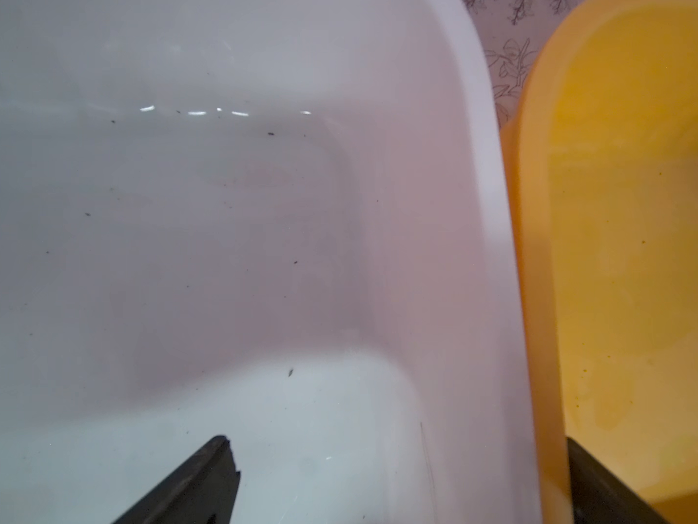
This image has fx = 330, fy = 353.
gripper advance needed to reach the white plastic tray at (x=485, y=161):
1.5 cm
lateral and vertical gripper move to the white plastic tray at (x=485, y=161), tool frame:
right: 2.1 cm, up: 7.3 cm
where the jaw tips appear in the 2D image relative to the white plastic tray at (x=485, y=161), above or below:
below
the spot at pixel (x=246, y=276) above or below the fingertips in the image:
above
